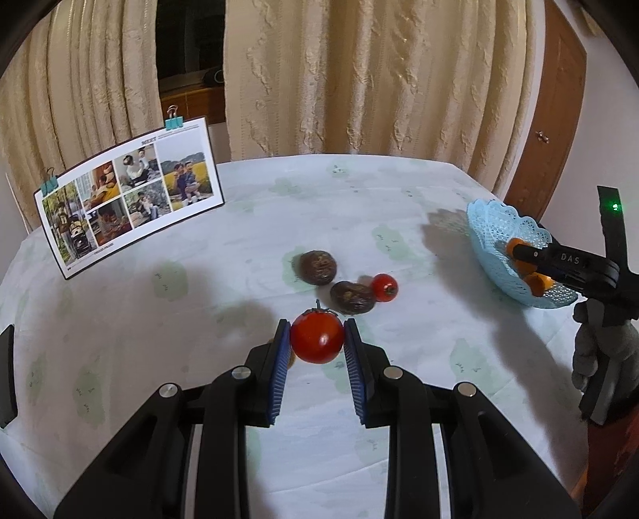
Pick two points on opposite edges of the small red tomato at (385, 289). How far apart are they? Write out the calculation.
True size ≈ 2.9 cm
Edges: (379, 274), (390, 301)
Apparent size = √((390 - 379)² + (301 - 274)²) = 29 px
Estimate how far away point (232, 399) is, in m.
0.062
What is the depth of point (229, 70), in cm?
40.3
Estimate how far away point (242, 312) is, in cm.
22.1
